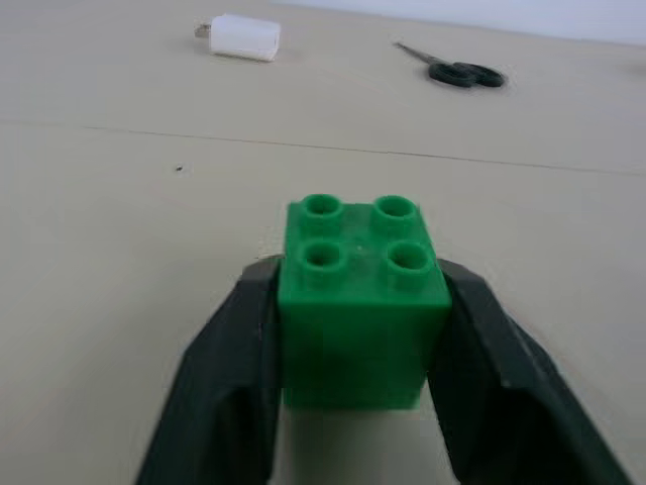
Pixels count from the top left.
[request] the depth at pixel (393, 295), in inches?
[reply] 2.8 inches
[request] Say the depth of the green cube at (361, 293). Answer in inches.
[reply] 2.9 inches
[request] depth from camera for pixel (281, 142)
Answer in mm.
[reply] 200 millimeters
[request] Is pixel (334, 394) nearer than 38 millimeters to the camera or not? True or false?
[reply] false
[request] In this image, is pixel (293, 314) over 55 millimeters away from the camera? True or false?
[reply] true
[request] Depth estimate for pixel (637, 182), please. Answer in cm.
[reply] 21.0 centimeters
